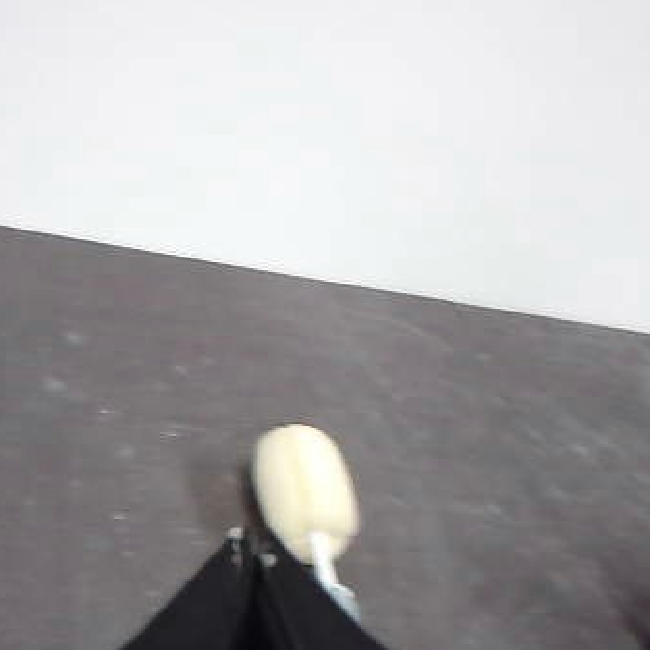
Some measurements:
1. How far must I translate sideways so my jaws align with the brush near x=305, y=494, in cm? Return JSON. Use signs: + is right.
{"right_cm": 3.0}
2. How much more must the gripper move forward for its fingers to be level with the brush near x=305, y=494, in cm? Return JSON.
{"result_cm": 31.4}
